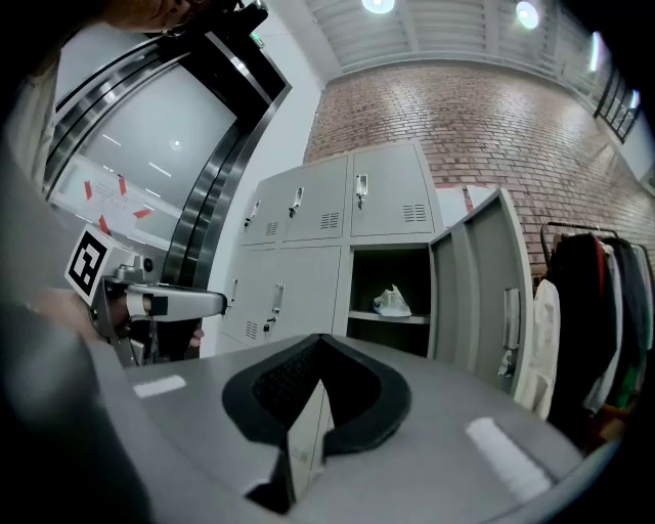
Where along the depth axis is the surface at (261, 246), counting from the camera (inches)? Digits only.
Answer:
26.6
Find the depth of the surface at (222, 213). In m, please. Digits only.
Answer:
0.692
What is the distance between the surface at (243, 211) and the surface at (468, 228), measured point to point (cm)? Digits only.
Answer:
98.3
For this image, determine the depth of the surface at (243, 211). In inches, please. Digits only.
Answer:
31.8
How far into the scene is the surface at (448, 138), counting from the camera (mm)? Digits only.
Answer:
871
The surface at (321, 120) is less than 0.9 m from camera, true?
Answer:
no
